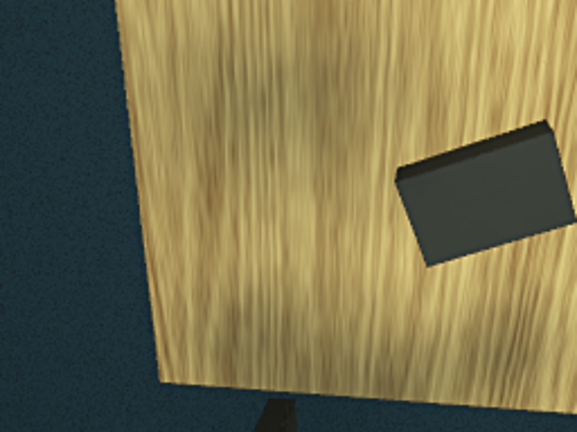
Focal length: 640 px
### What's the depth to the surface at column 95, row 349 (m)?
1.484 m

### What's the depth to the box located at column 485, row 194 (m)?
0.320 m

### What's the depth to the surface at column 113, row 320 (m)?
1.444 m

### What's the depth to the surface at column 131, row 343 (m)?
1.459 m

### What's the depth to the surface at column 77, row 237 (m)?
1.380 m

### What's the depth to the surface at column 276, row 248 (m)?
0.385 m

